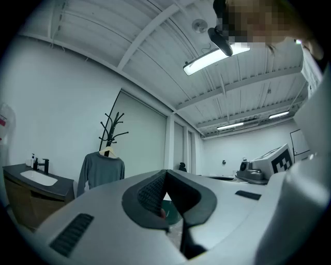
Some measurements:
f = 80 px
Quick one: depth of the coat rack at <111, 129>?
Somewhere near 0.85 metres.
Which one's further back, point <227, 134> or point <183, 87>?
Point <227, 134> is the more distant one.
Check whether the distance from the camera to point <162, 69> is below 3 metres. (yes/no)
yes
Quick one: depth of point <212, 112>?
The camera is 2.61 metres from point <212, 112>.
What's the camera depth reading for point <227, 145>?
3.64 metres, roughly.
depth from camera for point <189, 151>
Close to 3.32 metres.
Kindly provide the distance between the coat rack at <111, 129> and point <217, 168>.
It's about 4.87 metres.
